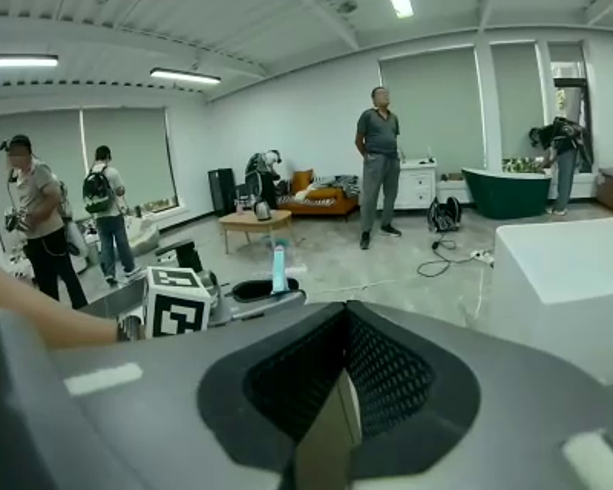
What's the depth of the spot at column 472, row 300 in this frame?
1418 mm
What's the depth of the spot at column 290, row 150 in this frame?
4221 mm
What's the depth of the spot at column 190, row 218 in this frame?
5197 mm
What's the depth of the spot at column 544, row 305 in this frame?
517 mm
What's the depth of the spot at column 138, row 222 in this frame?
3929 mm
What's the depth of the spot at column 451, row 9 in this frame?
1631 mm
